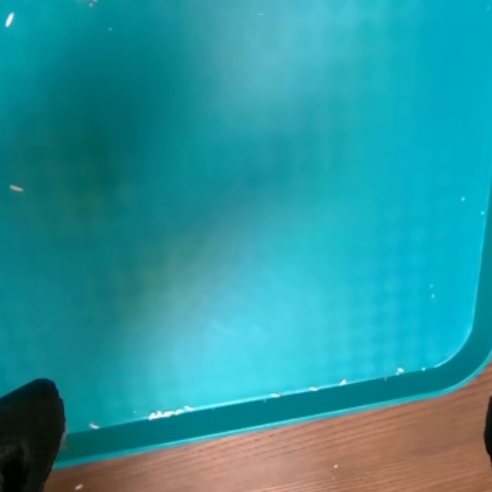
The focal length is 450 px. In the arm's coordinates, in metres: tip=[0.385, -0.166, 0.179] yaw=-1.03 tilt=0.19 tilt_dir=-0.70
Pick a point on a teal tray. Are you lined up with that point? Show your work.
Teal tray: pixel (220, 192)
Going straight down, the gripper lands at: (220, 187)
Offset right in the image ≈ 0.001 m
Offset up in the image ≈ -0.003 m
Image right, in the arm's axes = (cos(yaw), sin(yaw)) = (cos(-1.03), sin(-1.03)) = (0.515, -0.857)
Image up, in the arm's axes = (-sin(yaw), cos(yaw)) = (0.857, 0.515)
Move = offset right * image right + offset up * image up = 0.001 * (0.515, -0.857) + (-0.003) * (0.857, 0.515) = (-0.002, -0.002) m
Goal = tip + move = (0.385, -0.166) + (-0.002, -0.002) = (0.383, -0.168) m
Length of the move = sqrt((-0.002)^2 + (-0.002)^2) = 0.003 m
Lined up (within 0.02 m)? 0.003 < 0.02, so yes
